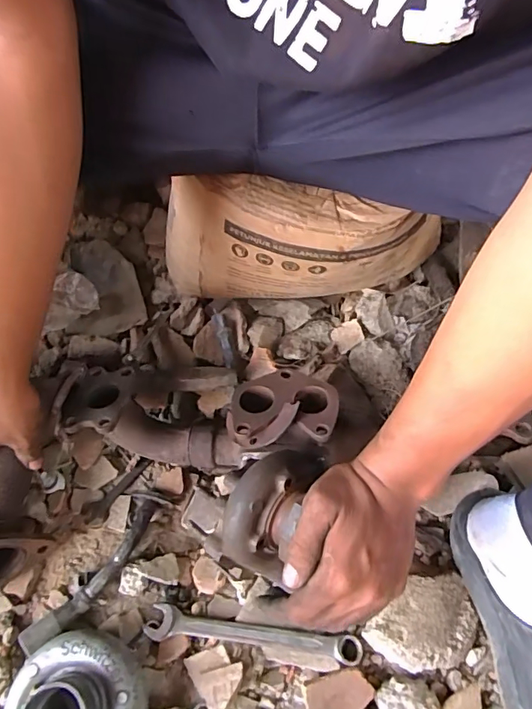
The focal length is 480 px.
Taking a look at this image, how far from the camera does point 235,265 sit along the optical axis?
0.54 meters

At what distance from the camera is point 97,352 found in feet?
2.00

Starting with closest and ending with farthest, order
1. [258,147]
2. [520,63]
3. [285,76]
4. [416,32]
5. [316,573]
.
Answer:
[416,32], [520,63], [285,76], [316,573], [258,147]

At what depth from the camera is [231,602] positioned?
1.580 feet

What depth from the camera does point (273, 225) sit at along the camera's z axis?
47.9 cm

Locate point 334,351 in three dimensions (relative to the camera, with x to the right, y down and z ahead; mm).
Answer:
(88, -3, 610)

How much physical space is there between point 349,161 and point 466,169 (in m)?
0.08

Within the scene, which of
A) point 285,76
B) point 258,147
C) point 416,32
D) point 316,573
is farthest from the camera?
point 258,147

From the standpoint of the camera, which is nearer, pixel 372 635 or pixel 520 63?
pixel 520 63

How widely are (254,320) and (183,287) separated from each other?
103 mm

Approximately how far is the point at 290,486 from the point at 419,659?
7.91 inches

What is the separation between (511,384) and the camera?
9.95 inches

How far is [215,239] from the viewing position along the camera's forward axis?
52.4cm

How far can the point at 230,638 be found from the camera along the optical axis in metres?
0.46

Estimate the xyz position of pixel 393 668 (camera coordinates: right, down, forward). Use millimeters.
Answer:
(119, 295, 447)

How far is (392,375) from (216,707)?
37.3 cm

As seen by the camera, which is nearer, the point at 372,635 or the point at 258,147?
the point at 258,147

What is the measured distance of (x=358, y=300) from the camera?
0.63m

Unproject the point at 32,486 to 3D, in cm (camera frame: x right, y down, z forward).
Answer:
(-26.1, 14.7, 53.2)

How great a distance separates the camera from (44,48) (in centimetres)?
28.1

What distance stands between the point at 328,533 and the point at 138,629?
0.926 feet

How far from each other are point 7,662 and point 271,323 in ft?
1.49
